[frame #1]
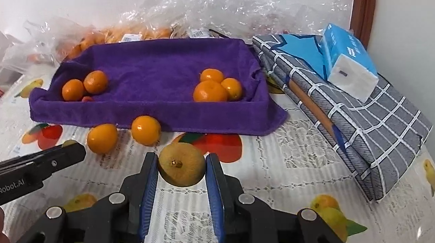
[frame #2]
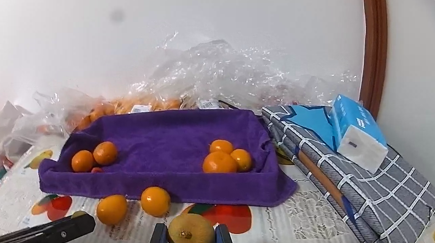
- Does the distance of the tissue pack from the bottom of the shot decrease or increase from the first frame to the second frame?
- decrease
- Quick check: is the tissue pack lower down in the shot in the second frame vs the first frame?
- yes
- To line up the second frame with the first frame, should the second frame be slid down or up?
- up
